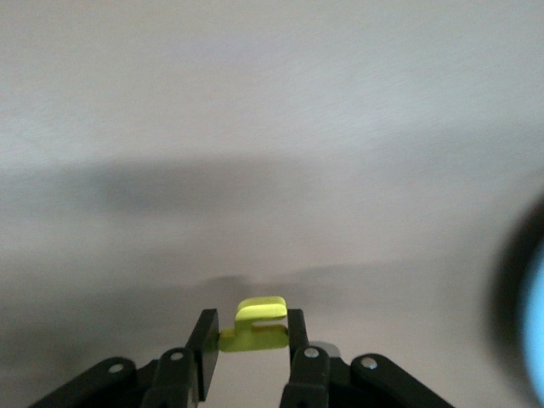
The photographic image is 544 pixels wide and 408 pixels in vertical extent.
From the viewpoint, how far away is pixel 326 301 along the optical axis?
20.5 cm

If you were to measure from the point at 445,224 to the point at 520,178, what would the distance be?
0.172 ft

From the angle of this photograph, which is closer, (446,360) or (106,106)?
(106,106)

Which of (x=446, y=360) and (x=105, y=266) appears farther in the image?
(x=446, y=360)

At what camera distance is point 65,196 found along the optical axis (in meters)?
0.187

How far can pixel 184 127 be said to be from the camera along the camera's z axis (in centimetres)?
18.3

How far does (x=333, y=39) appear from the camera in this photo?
0.179m

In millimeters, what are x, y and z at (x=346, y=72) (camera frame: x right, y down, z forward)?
(40, -74, 182)

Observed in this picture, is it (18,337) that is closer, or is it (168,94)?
(168,94)

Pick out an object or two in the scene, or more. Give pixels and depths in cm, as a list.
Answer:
- yellow foam letter [255,323]: 15.2 cm

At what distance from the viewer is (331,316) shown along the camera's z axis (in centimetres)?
20.7

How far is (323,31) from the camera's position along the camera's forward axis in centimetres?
17.8

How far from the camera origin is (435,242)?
0.202m

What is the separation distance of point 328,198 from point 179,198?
0.284 feet

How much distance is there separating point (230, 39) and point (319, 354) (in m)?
0.160

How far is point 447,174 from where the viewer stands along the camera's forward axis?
195 mm

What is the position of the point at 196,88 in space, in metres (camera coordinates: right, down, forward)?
(-0.042, -0.064, 0.180)

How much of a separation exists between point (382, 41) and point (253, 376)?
21.7 cm
